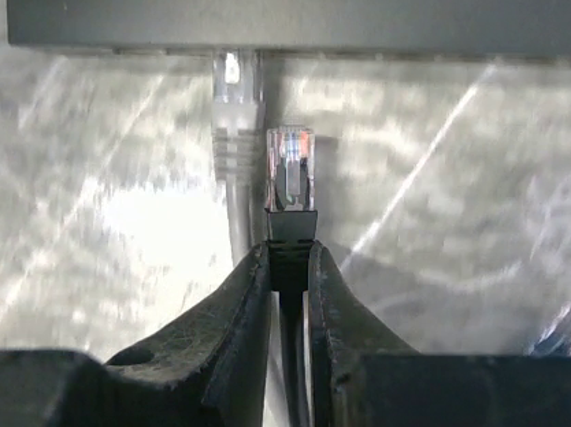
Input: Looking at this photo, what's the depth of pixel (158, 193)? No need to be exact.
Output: Estimated at 16 cm.
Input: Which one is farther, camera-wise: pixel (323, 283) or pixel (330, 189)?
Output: Pixel (330, 189) is more distant.
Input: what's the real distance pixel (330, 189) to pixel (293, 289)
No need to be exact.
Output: My estimate is 3 cm.
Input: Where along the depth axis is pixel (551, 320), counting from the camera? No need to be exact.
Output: The depth is 15 cm.
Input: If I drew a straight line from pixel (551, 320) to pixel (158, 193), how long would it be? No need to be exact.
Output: Roughly 12 cm.
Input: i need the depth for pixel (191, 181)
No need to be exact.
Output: 16 cm from the camera.
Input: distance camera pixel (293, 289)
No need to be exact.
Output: Close to 14 cm.
